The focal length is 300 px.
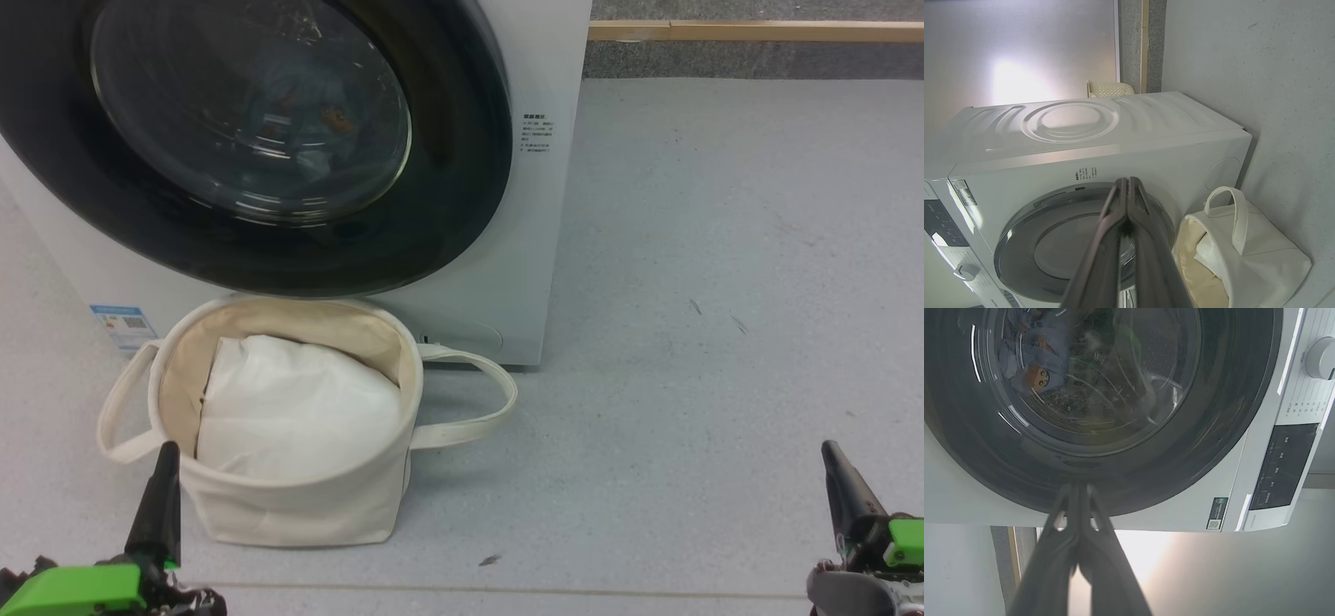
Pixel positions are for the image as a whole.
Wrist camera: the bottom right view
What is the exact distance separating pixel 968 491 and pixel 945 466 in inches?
2.40

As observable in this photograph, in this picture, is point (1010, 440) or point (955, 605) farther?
point (955, 605)

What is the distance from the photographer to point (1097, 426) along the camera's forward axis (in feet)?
1.56

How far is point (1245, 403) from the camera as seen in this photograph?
0.43 meters

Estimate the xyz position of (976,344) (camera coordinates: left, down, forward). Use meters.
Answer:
(0.216, -0.167, 0.391)

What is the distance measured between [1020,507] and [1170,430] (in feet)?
0.99

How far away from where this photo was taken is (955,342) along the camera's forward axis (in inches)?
14.58

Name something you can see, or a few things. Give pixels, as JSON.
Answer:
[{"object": "clothes", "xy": [1039, 351]}]

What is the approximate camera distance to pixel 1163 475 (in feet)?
1.54

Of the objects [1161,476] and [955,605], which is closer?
[1161,476]

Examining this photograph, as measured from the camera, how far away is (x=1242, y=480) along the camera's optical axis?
0.53 metres

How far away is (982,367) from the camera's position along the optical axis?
1.348 feet

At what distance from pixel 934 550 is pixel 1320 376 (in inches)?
42.04

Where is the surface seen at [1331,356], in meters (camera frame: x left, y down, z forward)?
(-0.301, -0.158, 0.480)

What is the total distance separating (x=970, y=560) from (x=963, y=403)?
3.172 feet

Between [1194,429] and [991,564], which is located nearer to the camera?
[1194,429]

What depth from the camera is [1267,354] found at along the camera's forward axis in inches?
16.02

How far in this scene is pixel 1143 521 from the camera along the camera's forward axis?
511 millimetres
